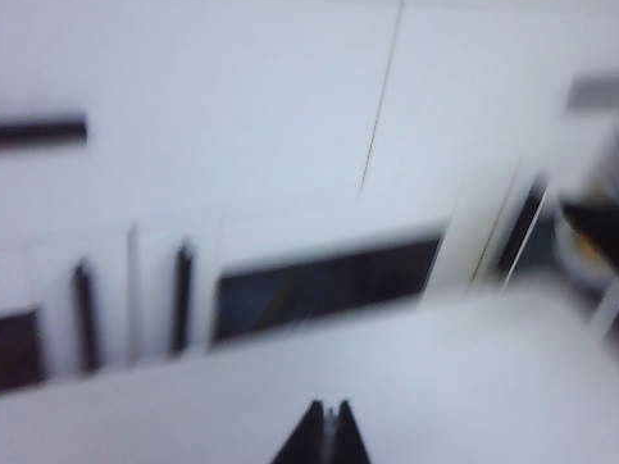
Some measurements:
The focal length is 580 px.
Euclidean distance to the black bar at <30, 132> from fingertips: 14 in
